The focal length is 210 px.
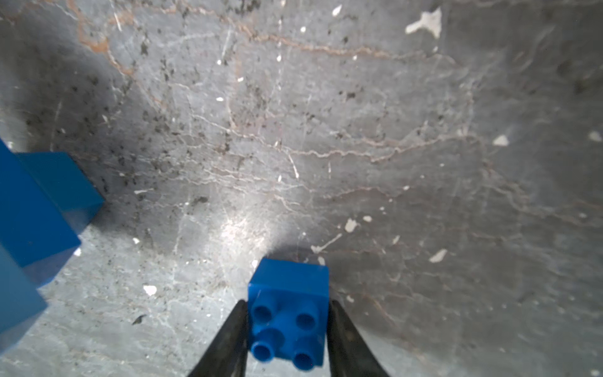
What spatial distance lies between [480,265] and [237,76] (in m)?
0.12

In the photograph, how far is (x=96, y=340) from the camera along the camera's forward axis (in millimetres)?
134

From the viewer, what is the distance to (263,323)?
0.257ft

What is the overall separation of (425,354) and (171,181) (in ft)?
0.46

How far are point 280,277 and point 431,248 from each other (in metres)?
0.06

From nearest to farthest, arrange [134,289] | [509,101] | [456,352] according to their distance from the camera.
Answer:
1. [509,101]
2. [456,352]
3. [134,289]

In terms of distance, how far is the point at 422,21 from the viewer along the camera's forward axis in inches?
2.83

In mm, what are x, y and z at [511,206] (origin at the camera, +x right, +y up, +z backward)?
(82, -6, -78)

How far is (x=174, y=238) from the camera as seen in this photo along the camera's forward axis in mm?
108

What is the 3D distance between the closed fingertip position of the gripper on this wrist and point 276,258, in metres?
0.02

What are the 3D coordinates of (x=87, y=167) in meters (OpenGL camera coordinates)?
(-0.104, 0.010, -0.109)

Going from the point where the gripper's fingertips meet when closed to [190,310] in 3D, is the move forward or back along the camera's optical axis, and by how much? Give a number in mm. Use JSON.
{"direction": "forward", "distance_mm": 20}

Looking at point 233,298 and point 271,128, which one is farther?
point 233,298

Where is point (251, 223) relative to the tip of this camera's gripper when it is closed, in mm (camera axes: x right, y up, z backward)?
(-19, 36, -3)

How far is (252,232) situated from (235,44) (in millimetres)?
74

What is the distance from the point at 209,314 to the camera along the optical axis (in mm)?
114

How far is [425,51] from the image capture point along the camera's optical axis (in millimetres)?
73

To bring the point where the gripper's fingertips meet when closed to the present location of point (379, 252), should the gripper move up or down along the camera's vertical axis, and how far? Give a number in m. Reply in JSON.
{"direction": "up", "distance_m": 0.026}

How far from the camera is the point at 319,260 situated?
0.10 metres

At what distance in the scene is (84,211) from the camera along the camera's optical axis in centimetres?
10.2

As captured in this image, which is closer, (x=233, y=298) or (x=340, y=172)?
(x=340, y=172)

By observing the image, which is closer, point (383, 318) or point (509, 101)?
point (509, 101)

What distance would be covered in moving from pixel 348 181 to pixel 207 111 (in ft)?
0.22

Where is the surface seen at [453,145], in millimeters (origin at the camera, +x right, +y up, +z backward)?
(60, 15, -78)

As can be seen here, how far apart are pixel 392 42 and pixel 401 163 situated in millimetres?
40

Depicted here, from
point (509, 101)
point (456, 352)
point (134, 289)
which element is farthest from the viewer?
point (134, 289)

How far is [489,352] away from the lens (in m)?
0.09
